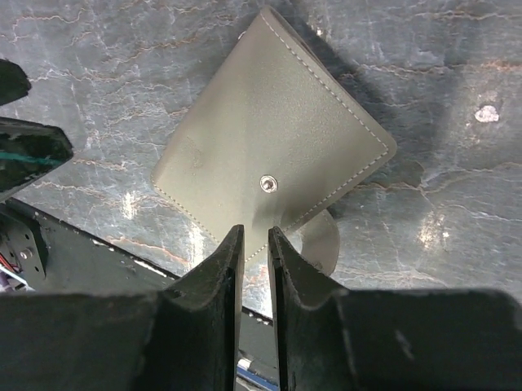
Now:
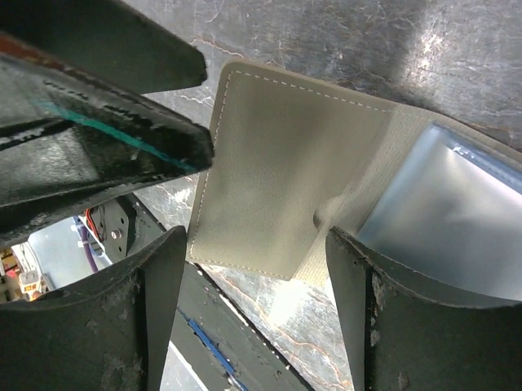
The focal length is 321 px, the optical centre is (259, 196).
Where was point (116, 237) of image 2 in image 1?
[26, 257]
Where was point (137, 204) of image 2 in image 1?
[36, 213]
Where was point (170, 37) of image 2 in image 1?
moved
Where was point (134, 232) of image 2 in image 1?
[45, 245]
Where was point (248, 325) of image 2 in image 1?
[166, 275]
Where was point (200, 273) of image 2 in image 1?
[112, 249]
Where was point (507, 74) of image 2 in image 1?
out of view
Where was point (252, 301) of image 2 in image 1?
[160, 249]
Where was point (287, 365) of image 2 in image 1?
hidden
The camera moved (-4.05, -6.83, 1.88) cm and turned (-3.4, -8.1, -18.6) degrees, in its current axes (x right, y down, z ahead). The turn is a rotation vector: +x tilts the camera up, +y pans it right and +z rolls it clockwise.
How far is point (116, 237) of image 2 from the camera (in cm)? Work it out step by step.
Match in image 1: (26, 257)
Lens distortion: small
Without the rotation = (26, 257) rotated by (3.4, 8.1, 18.6) degrees = (86, 170)
Shift in y = 170 - 237 = -67 px
Pixels from centre = 170 - 196 = -26 px
Depth = (focal length * move down - pixels from centre * move ahead) / shift = (321 * (-6.83) - (-26) * 1.88) / (-67) = (-2192.43 - (-48.88)) / (-67) = -2143.55 / (-67) = 32.0 cm
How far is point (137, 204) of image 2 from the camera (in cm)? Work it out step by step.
Match in image 1: (36, 213)
Lens distortion: small
Without the rotation = (36, 213) rotated by (3.4, 8.1, 18.6) degrees = (105, 134)
Shift in y = 134 - 204 = -70 px
Pixels from centre = 134 - 196 = -62 px
Depth = (focal length * move down - pixels from centre * move ahead) / shift = (321 * (-6.83) - (-62) * 1.88) / (-70) = (-2192.43 - (-116.56)) / (-70) = -2075.87 / (-70) = 29.7 cm
